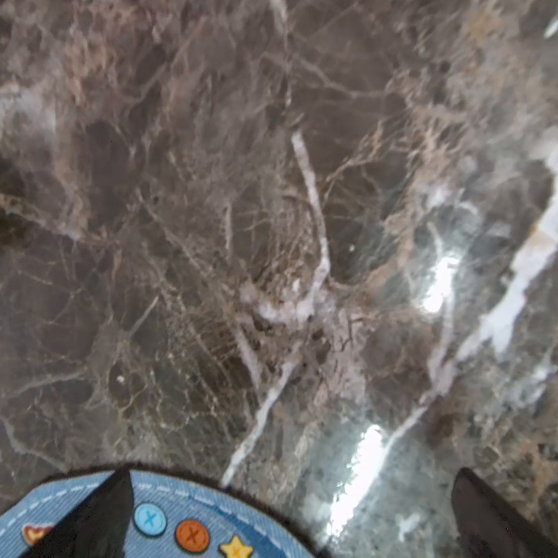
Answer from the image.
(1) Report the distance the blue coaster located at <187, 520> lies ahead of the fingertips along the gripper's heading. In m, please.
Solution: 0.008
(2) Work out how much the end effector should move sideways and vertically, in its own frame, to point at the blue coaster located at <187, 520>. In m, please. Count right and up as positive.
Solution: -0.043, -0.046
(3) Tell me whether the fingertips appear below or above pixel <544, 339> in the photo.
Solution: below
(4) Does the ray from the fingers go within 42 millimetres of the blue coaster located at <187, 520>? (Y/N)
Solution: N
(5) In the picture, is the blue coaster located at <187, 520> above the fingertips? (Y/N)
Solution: N
